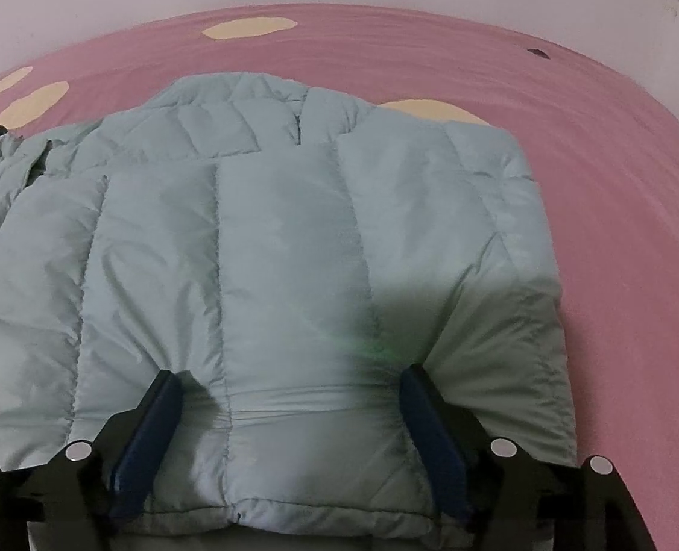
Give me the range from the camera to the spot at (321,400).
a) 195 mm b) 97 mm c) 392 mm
b)
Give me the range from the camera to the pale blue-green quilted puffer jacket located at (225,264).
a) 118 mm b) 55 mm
a)
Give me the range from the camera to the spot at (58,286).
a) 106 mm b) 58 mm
a)
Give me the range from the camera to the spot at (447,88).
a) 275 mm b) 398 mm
a)
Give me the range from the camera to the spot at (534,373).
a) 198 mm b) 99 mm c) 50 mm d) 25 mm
b)
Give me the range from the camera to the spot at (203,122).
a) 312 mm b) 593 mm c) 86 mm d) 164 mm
d)
